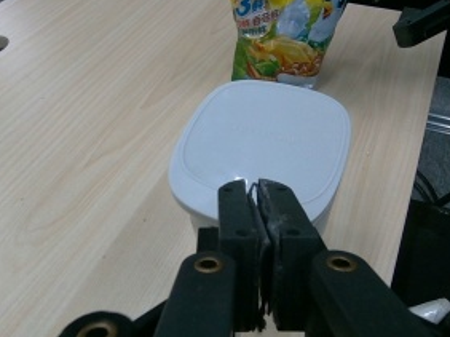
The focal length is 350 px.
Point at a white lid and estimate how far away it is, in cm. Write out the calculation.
Location: (262, 136)
Opposite edges: (173, 150), (348, 150)
Span in pixels = 348 - 173 = 175 px
Actual span ≈ 7.8 cm
Distance from the camera = focal length · actual span / span in pixels = 350 · 7.8 / 175 = 15.6 cm
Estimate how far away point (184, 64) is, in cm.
39.5
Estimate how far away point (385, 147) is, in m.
0.302
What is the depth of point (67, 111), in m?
0.356
